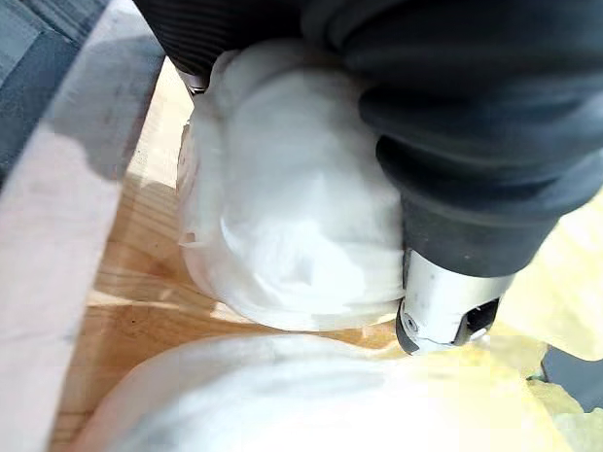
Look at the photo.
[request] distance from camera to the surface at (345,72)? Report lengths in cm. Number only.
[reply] 8.2
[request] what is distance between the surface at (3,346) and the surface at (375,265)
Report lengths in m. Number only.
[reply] 0.111
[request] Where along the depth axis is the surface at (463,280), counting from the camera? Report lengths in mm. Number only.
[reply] 75
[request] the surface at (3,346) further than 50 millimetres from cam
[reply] Yes.
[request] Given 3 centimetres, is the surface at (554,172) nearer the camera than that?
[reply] No.
